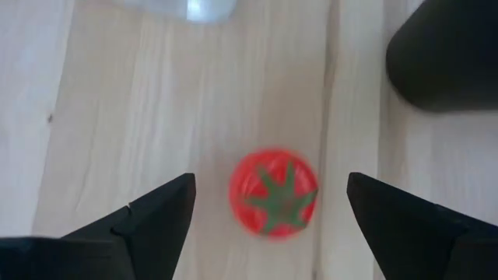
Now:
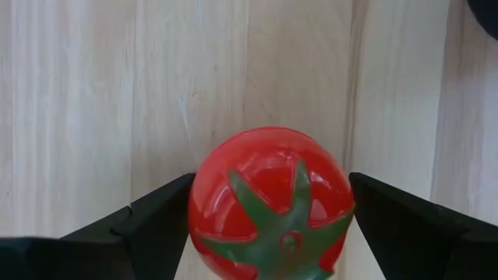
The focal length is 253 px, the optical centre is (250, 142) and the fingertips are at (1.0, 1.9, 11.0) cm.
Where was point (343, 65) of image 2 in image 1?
[318, 117]
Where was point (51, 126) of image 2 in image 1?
[145, 143]
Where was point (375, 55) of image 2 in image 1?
[338, 112]
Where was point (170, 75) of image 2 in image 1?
[216, 118]
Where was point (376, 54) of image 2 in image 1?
[338, 112]
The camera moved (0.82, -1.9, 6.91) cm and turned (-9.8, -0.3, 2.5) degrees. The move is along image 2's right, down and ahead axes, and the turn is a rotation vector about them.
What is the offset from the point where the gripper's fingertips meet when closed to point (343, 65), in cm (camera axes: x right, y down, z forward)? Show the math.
Same point in image 1: (318, 117)
Lens distortion: small
Corrected for the turn = (318, 117) rotated by (9.8, 0.3, -2.5) degrees = (320, 69)
Parallax in x = 320 - 343 = -23 px
Pixels from centre = 320 - 250 = 70 px
Depth = (focal length * move right - pixels from centre * move ahead) / parallax = (253 * 0.82 - 70 * 6.91) / (-23) = (207.46 - 483.7) / (-23) = -276.24 / (-23) = 12.0 cm
Right of the camera = (x - centre x) * depth / focal length = (343 - 250) * 12.0 / 253 = 4.4 cm
Down from the camera = (y - centre y) * depth / focal length = (65 - 142) * 12.0 / 253 = -3.7 cm
Offset = (right, down, depth) - fingertips = (4.4, -3.7, 12.0) - (1.0, 1.9, 11.0) = (3.4, -5.6, 1.0) cm
Between the fingers? no
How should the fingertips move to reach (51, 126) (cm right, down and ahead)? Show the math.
Same point in image 1: (145, 143)
Lens distortion: small
Corrected for the turn = (145, 143) rotated by (9.8, 0.3, -2.5) degrees = (144, 104)
Parallax in x = 144 - 51 = 93 px
Pixels from centre = 144 - 250 = -106 px
Depth = (focal length * move right - pixels from centre * move ahead) / parallax = (253 * 0.82 - (-106) * 6.91) / 93 = (207.46 - (-732.46)) / 93 = 939.92 / 93 = 10.1 cm
Right of the camera ~ -8.1 cm
Down from the camera ~ -0.7 cm
Offset = (right, down, depth) - fingertips = (-8.1, -0.7, 10.1) - (1.0, 1.9, 11.0) = (-9.1, -2.6, -0.9) cm
Between the fingers? no
